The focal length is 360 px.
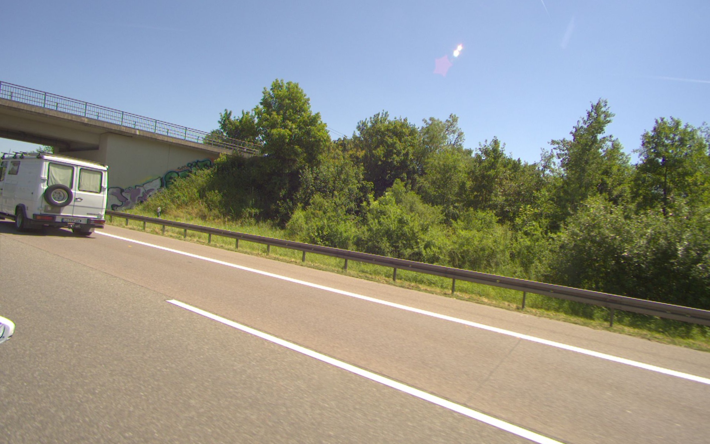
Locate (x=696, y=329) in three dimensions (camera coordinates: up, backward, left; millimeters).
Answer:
(-2469, -9568, -8919)

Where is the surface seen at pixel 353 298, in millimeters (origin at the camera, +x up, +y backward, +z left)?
(-1446, -8270, 71)

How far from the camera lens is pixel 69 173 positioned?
11681mm

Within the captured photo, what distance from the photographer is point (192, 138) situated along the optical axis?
35.3 metres

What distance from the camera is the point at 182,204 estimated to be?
2765 centimetres

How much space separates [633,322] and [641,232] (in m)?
3.31

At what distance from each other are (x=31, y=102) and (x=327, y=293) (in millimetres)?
32907

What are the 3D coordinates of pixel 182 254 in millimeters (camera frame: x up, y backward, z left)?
(-747, -12595, 6026)

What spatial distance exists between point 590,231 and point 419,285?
5776mm

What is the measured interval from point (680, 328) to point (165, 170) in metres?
34.9

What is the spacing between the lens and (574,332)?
7.58 m

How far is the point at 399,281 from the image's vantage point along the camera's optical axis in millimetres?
12818

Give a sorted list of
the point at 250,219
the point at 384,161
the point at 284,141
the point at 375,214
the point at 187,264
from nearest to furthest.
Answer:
the point at 187,264 < the point at 375,214 < the point at 250,219 < the point at 284,141 < the point at 384,161

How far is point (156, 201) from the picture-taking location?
28.7m

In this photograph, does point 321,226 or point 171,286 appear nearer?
point 171,286

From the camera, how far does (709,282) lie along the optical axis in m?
10.1

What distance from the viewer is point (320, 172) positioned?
29.4 metres

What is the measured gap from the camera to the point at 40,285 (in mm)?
5861

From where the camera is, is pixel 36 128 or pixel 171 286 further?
pixel 36 128

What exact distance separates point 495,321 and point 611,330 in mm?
2866

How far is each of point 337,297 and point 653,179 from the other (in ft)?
69.0

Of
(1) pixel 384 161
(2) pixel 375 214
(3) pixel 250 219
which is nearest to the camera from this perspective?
(2) pixel 375 214
